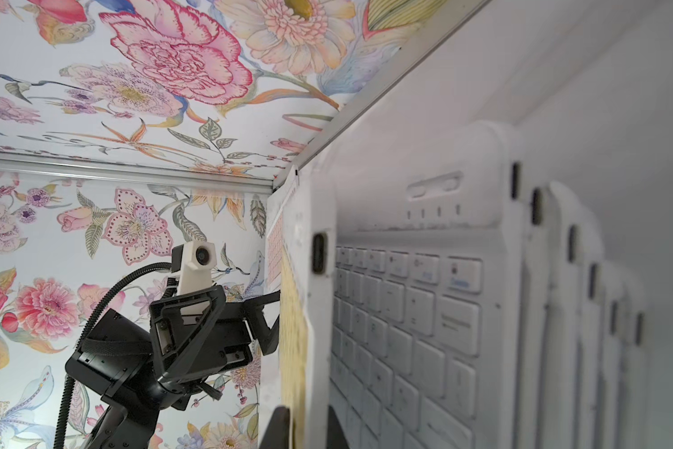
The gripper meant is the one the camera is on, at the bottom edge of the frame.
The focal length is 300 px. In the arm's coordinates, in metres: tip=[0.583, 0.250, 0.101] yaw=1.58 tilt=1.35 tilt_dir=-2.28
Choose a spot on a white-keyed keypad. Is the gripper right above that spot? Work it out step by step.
White-keyed keypad: at (401, 330)
Spot straight below the gripper: (418, 415)
Offset right in the image ~ -0.006 m
Offset up in the image ~ 0.028 m
Image right, in the arm's axes = (cos(yaw), sin(yaw)) = (cos(1.58), sin(1.58)) = (-0.009, 1.000)
Image up, in the arm's axes = (-sin(yaw), cos(yaw)) = (-1.000, -0.009)
Move = offset right * image right + offset up * image up = -0.006 * (-0.009, 1.000) + 0.028 * (-1.000, -0.009) = (-0.028, -0.006) m
New position = tip + move = (0.583, 0.250) + (-0.028, -0.006) = (0.555, 0.244) m
Distance to move = sqrt((-0.028)**2 + (-0.006)**2) = 0.029 m
Lined up (within 0.02 m)? 0.029 >= 0.02, so no
